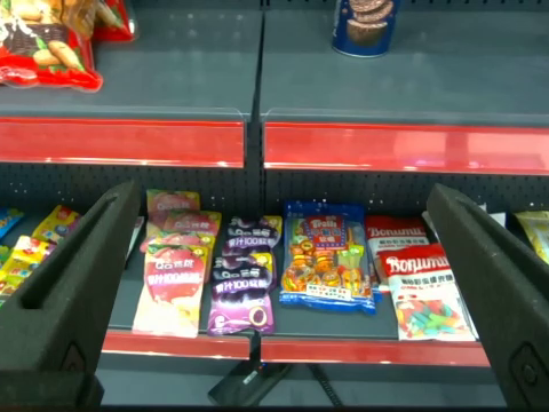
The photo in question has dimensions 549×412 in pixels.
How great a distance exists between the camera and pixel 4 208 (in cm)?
76.9

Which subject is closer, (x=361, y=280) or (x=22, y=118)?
(x=22, y=118)

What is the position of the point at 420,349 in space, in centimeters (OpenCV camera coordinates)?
(23.4, 23.2, 61.2)

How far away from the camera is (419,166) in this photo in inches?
13.23

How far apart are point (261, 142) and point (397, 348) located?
446 mm

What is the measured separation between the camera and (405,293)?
641 mm

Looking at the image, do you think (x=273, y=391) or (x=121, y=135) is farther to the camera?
(x=273, y=391)

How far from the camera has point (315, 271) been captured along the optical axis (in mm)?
653

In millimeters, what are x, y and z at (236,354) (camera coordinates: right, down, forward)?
(-62, 242, 605)

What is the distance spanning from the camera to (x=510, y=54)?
0.439 metres

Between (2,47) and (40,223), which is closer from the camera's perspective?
(2,47)

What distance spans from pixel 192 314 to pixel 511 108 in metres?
0.507

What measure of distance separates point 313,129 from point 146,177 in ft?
1.693

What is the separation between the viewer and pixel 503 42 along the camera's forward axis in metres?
0.465

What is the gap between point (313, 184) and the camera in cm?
76.1

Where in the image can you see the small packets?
[236, 280]

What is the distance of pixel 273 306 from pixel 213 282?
11.4cm

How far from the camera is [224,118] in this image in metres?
0.325
